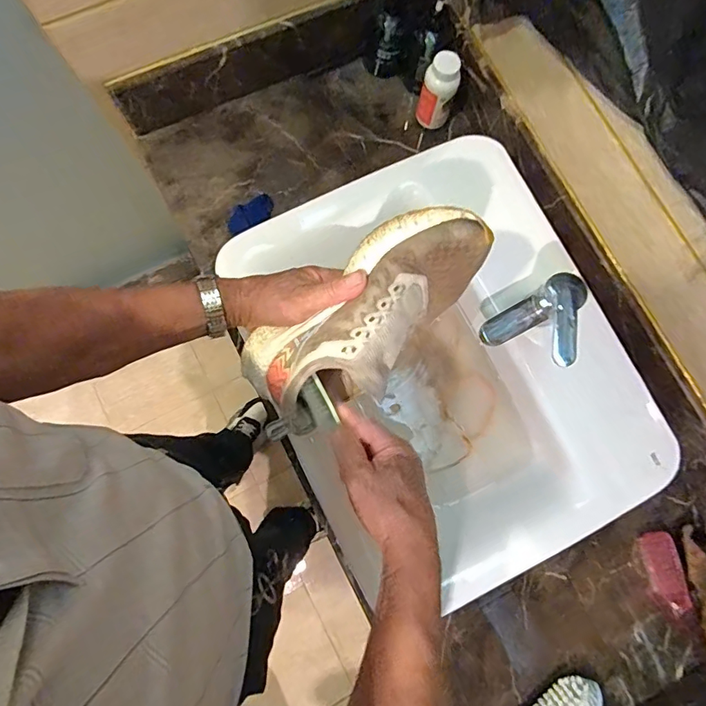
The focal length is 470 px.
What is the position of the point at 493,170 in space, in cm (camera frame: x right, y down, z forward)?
(20.7, -26.8, 69.6)

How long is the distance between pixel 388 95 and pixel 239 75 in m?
0.265

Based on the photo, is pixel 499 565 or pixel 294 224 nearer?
pixel 499 565

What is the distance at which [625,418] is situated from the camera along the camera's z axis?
0.639 m

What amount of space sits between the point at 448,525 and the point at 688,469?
0.361m

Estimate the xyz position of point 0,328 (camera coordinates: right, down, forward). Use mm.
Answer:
(-281, -19, 378)

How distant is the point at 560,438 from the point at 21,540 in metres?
0.625

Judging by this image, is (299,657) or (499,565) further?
(299,657)

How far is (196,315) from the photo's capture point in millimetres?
463

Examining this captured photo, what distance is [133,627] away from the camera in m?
0.251

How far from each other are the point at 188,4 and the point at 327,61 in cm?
26.9

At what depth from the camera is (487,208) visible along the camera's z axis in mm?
685

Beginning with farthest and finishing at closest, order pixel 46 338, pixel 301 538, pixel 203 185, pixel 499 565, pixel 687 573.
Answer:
pixel 301 538 → pixel 203 185 → pixel 687 573 → pixel 499 565 → pixel 46 338

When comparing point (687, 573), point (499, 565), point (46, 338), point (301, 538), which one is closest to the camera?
point (46, 338)

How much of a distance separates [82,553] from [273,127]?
30.50 inches

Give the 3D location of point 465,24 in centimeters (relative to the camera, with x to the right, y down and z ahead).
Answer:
(17.6, -51.3, 74.0)

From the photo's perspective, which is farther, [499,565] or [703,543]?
[703,543]

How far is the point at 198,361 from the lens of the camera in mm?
1510

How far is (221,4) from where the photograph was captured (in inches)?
27.61

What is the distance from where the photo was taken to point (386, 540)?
1.270 feet

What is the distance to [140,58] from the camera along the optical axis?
2.348 ft

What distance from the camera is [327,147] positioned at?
826mm

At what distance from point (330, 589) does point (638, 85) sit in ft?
4.476
